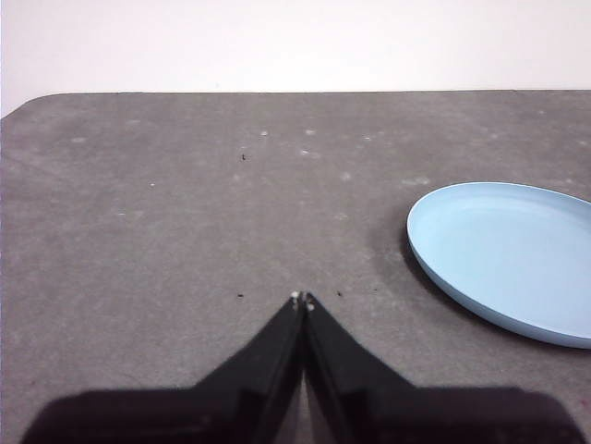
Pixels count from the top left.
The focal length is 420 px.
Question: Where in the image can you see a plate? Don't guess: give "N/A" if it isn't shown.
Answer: (512, 257)

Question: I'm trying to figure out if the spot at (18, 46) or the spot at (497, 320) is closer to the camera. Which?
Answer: spot at (497, 320)

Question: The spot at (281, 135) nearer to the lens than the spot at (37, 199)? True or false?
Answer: False

